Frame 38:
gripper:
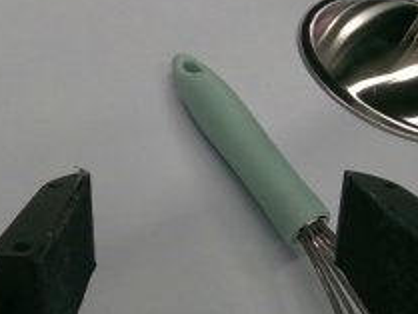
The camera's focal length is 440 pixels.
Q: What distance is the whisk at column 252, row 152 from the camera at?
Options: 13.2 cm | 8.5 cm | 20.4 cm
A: 20.4 cm
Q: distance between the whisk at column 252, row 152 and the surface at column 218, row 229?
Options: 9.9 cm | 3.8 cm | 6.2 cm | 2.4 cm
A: 3.8 cm
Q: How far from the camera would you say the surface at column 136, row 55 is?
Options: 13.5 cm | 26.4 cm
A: 26.4 cm
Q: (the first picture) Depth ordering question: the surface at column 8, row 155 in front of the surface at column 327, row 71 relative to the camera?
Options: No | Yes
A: Yes
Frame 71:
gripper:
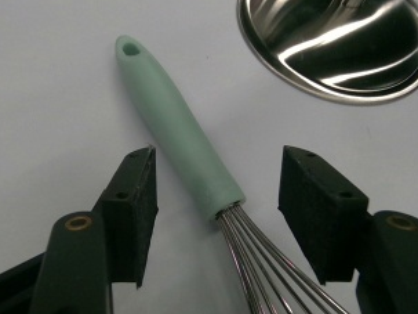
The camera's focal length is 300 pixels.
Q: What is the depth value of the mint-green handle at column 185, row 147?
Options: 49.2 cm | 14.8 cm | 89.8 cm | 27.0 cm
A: 14.8 cm
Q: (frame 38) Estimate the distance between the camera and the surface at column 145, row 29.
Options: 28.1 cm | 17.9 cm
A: 28.1 cm
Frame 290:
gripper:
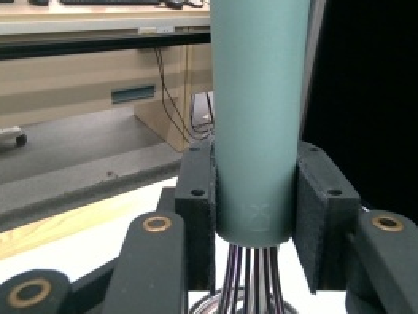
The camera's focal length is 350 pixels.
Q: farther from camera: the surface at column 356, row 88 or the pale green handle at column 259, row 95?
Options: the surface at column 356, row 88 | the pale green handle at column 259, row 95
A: the surface at column 356, row 88
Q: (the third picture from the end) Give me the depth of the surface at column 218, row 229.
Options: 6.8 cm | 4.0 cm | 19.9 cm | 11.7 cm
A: 19.9 cm
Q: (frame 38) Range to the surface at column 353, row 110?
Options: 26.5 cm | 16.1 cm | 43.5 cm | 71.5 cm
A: 26.5 cm
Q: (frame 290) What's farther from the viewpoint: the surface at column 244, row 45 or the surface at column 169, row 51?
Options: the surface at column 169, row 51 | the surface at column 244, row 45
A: the surface at column 169, row 51
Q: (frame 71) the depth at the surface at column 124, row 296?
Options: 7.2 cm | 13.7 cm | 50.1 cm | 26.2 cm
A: 13.7 cm
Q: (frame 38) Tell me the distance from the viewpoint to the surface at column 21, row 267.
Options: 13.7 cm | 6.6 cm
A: 6.6 cm
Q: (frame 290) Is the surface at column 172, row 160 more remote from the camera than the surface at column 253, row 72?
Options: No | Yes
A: Yes
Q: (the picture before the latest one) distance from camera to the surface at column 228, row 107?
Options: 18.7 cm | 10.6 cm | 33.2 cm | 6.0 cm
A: 18.7 cm
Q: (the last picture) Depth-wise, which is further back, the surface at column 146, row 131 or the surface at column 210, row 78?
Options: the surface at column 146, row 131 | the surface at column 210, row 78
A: the surface at column 146, row 131
